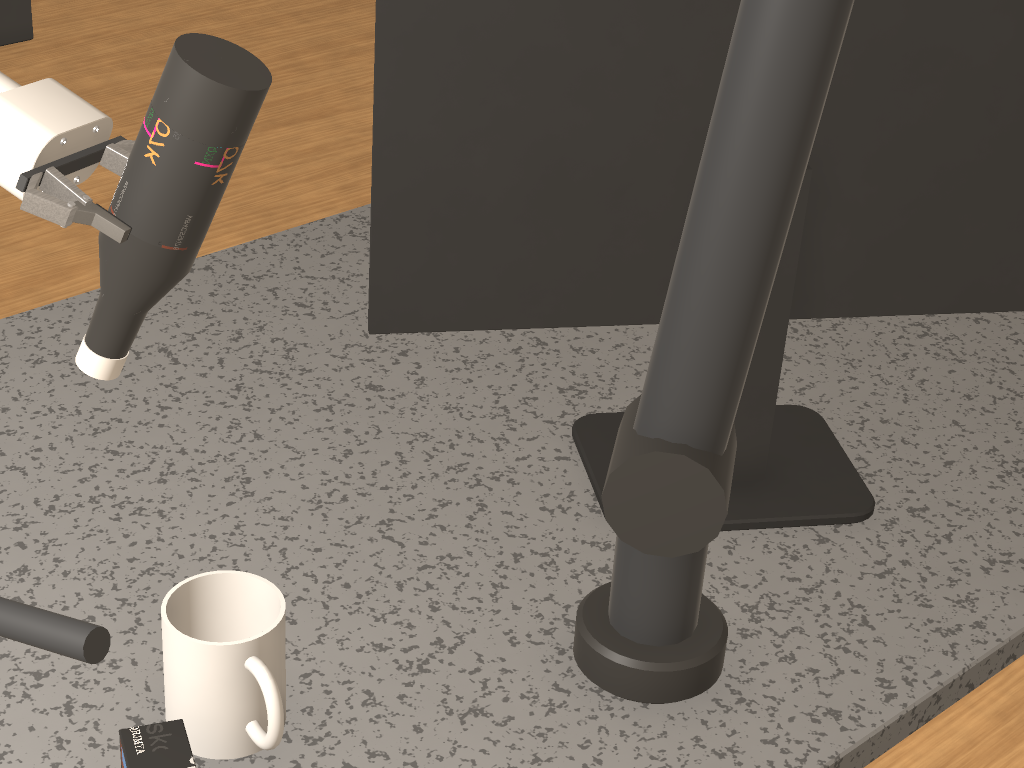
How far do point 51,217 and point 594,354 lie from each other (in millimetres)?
671

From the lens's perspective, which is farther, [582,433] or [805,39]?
[582,433]

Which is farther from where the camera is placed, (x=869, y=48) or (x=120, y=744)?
(x=869, y=48)

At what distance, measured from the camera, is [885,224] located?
1.39 m

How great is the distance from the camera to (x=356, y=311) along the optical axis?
1688 mm

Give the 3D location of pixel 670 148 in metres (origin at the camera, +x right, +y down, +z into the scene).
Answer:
(0.115, -0.171, 1.326)

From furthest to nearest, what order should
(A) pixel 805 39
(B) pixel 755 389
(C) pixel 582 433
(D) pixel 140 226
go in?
1. (C) pixel 582 433
2. (B) pixel 755 389
3. (D) pixel 140 226
4. (A) pixel 805 39

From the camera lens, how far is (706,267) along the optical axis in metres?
1.09

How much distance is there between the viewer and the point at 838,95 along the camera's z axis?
52.33 inches

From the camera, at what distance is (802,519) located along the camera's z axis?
141.9 cm

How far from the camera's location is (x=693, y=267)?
3.586 feet

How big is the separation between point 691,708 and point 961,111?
1.604ft

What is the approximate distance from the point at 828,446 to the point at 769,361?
143mm

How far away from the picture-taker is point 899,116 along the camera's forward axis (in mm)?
1347

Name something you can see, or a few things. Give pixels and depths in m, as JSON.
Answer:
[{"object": "monitor", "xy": [599, 170], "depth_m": 1.324}]

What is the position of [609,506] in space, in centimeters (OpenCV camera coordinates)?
(6.2, 7.8, 116.3)

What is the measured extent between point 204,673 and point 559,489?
40.9 centimetres

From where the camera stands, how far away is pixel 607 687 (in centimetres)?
123.0
